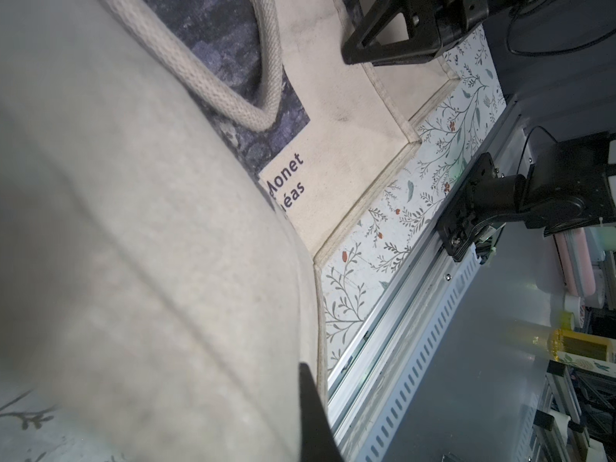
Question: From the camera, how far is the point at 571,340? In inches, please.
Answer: 25.1 inches

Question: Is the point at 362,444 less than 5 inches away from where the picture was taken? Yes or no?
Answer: no

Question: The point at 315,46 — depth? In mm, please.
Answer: 219 millimeters

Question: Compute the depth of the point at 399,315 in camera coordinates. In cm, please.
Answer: 33.1 centimeters

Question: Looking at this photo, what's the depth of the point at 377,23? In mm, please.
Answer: 227 millimeters

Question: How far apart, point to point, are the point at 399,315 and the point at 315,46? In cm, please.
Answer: 28.7 centimeters

